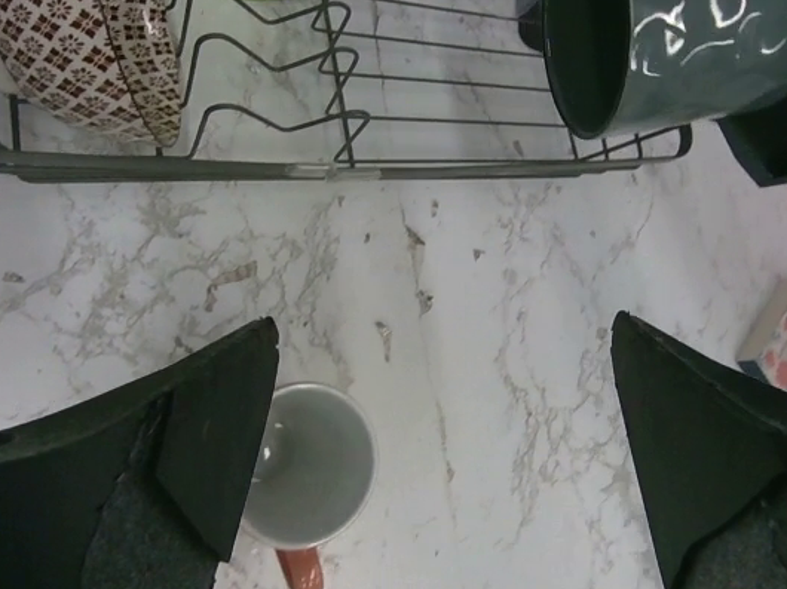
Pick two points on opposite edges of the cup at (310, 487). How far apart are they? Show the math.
Actual size ≈ 9.2 cm
Edge pixels: (286, 582), (335, 391)
Size in pixels = √((335 - 286)² + (582 - 391)²) = 197 px
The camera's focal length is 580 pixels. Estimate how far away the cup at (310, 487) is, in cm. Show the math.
Depth = focal length × actual size / size in pixels = 580 × 9.2 / 197 = 27.1 cm
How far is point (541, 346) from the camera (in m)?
0.435
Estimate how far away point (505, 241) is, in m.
0.439
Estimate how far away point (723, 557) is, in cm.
9.0
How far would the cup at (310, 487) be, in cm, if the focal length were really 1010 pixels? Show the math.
Depth = focal length × actual size / size in pixels = 1010 × 9.2 / 197 = 47.2 cm
